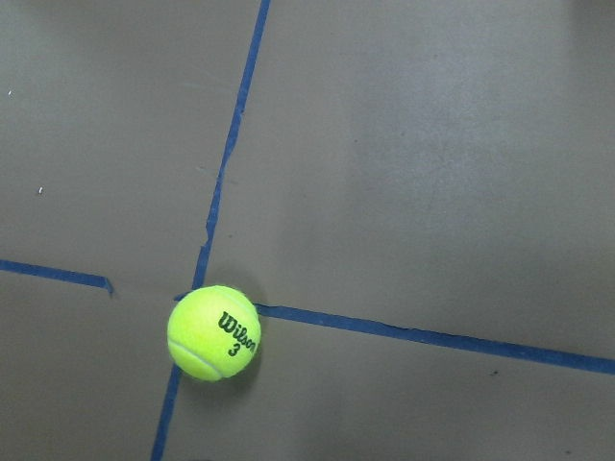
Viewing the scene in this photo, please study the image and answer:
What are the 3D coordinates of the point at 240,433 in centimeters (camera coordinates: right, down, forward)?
(-5.3, 16.0, 34.7)

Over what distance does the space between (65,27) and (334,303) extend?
1.445 feet

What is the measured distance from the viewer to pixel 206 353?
12.04 inches

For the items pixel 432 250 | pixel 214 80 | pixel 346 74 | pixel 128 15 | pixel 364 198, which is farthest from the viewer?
pixel 128 15

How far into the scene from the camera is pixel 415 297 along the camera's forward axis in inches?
13.60

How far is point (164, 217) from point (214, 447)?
0.662 ft

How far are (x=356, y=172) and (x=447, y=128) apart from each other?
3.31 inches

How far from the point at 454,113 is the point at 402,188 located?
79mm

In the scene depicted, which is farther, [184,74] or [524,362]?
[184,74]

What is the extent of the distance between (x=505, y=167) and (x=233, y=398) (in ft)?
0.939

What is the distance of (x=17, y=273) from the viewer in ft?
1.414

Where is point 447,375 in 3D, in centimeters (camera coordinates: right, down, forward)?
(10.2, 10.7, 32.6)

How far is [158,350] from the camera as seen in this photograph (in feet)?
1.247

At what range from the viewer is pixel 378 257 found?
1.179 feet

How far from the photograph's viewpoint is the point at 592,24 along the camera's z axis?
0.371 meters

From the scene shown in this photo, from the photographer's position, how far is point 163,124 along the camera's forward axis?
439mm

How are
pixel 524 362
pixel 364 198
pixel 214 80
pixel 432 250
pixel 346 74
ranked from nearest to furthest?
1. pixel 524 362
2. pixel 432 250
3. pixel 364 198
4. pixel 346 74
5. pixel 214 80

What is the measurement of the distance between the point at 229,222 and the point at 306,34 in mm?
198

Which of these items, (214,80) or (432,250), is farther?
(214,80)

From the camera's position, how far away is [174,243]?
402mm

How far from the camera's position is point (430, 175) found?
1.207 feet

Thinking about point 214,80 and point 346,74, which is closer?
point 346,74

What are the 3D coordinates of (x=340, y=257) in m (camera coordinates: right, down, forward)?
(0.026, 0.024, 0.366)
